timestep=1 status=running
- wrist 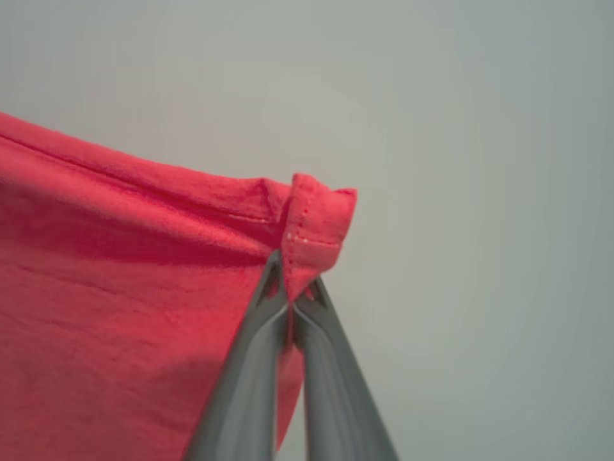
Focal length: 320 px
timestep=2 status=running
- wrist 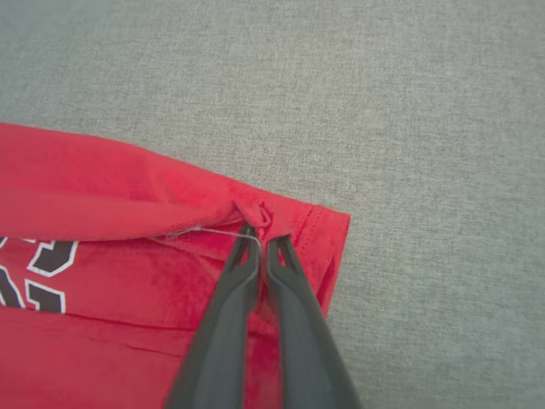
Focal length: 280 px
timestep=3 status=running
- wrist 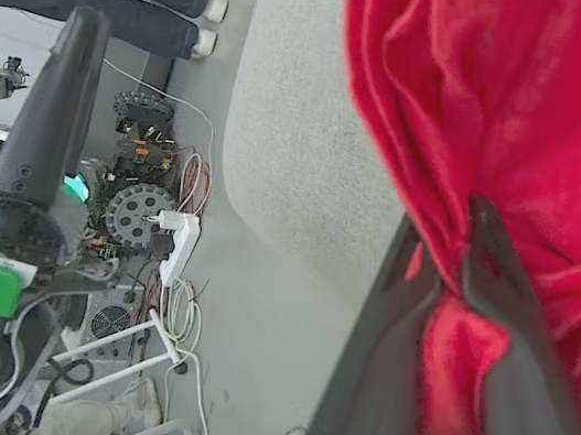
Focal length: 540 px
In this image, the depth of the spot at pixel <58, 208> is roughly twenty-six centimetres.
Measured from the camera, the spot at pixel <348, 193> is thirty-two centimetres away.
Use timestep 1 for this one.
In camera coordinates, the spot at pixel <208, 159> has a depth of twenty-five centimetres.
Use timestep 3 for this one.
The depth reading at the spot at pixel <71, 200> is twenty-seven centimetres.
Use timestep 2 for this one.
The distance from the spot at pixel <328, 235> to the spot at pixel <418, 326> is six centimetres.
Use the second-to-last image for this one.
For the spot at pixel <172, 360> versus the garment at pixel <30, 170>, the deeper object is the garment at pixel <30, 170>.
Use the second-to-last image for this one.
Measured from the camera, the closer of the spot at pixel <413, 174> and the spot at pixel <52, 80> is the spot at pixel <413, 174>.
